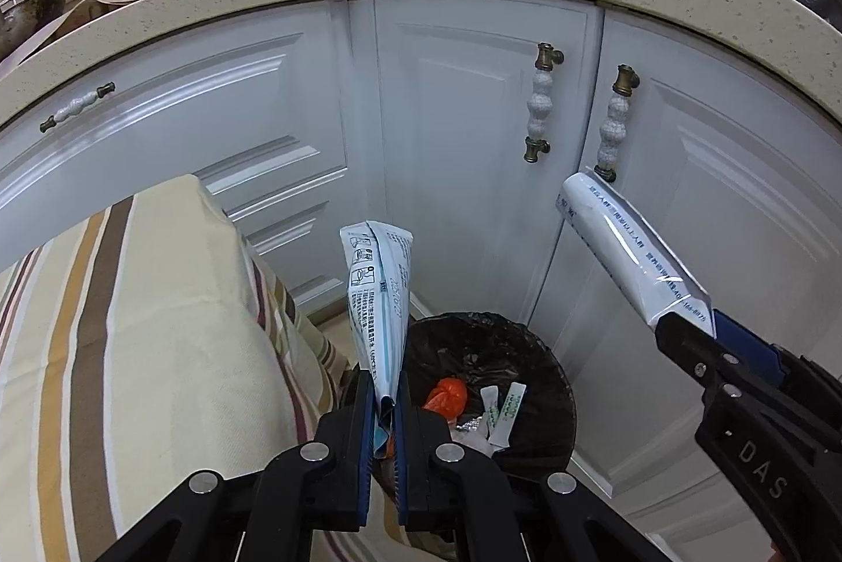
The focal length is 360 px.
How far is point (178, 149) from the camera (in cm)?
42.2
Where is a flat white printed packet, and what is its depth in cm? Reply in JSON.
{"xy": [380, 298], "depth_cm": 13.7}
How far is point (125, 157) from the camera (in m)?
0.375
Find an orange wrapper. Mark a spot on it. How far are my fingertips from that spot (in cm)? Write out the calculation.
Where the fingertips would meet: at (384, 389), depth ≈ 13.1 cm
Orange wrapper: at (446, 395), depth ≈ 41.7 cm
Forward = object depth - fingertip depth = 41.7 - 13.1 = 28.6 cm
Right of the fingertips ≈ 7.4 cm
Down from the fingertips ≈ 8.5 cm
Total distance = √(forward² + right² + down²) = √(28.6² + 7.4² + 8.5²) = 30.7 cm
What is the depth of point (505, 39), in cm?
27.1
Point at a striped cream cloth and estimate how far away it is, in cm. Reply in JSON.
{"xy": [93, 356], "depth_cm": 15.8}
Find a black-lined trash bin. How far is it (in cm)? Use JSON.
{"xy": [540, 360], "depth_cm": 41.6}
